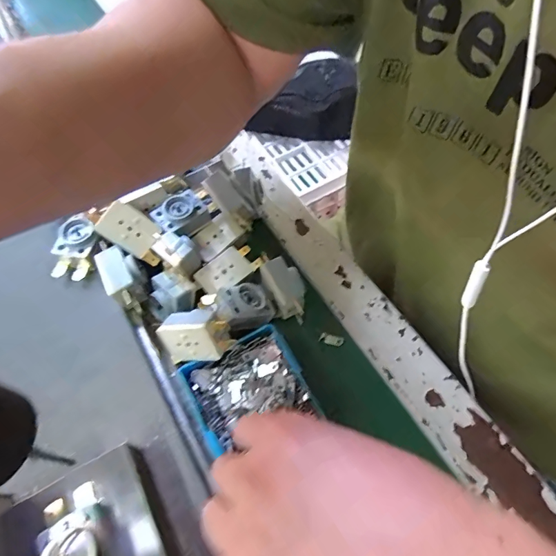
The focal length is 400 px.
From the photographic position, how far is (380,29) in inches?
9.02

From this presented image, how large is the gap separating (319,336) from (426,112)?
16.1cm

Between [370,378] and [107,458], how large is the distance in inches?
6.66

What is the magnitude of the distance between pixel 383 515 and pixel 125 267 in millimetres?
211

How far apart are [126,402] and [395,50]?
264 mm

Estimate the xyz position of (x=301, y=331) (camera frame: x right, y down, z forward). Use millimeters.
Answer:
(17, 39, 297)

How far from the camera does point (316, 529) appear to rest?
0.143 m

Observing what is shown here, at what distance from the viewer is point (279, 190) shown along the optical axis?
0.364m

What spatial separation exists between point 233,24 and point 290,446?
22.5cm

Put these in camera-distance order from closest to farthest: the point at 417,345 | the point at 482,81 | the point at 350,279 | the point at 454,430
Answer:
1. the point at 482,81
2. the point at 454,430
3. the point at 417,345
4. the point at 350,279

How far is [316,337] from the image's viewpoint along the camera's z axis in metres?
0.295

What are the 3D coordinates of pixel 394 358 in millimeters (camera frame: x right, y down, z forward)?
(81, 56, 283)

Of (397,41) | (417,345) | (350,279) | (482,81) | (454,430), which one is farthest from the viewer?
(350,279)

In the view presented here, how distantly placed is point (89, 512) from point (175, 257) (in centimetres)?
15.5

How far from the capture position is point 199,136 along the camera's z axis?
232 millimetres

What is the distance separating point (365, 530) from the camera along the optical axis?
0.453ft

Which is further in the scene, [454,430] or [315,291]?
[315,291]

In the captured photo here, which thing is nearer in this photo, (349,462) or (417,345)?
(349,462)

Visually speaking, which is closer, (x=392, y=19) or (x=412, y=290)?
(x=392, y=19)

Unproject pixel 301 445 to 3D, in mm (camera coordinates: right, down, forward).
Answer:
(10, 70, 171)

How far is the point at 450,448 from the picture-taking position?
252mm

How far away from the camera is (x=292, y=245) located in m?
0.332

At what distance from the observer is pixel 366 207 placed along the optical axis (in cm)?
33.8
